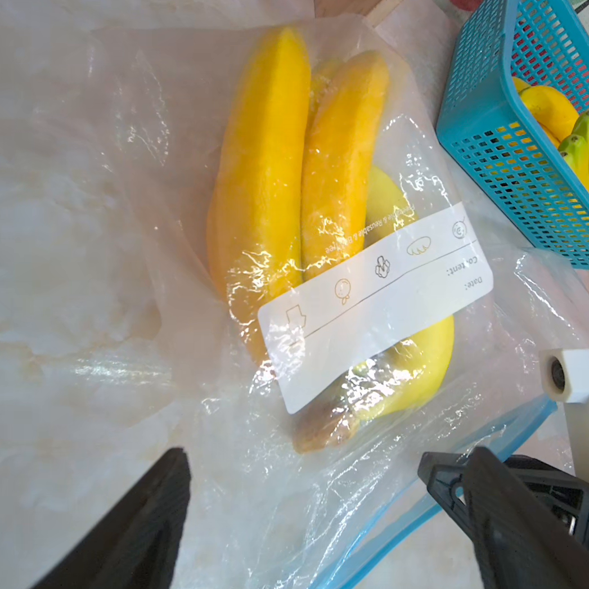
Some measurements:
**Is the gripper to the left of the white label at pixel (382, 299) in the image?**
Yes.

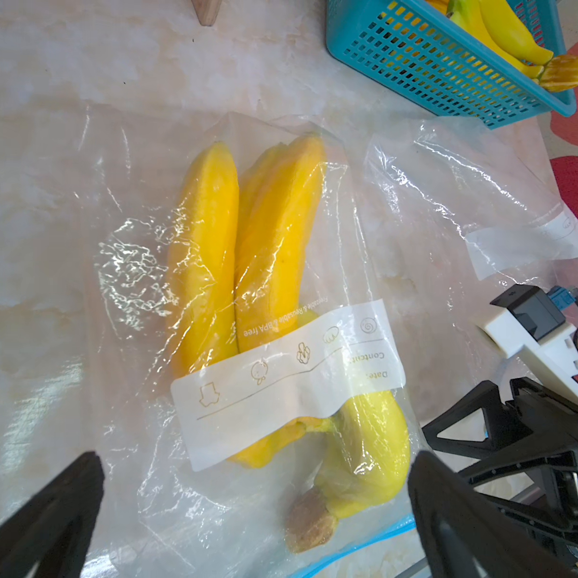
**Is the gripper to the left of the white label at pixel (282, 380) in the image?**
Yes.

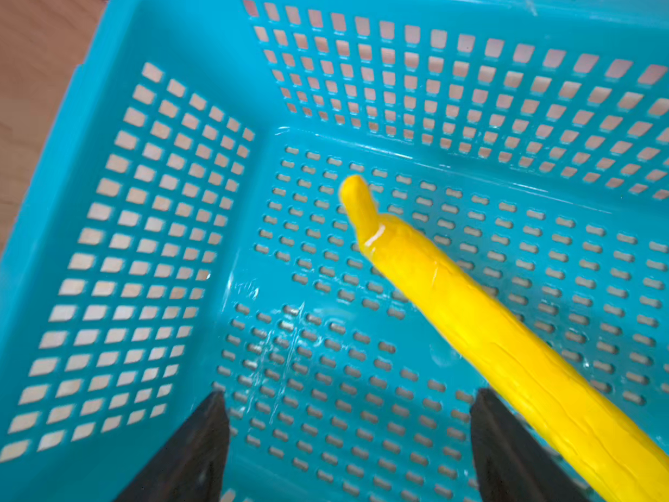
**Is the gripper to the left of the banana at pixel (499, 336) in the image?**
Yes.

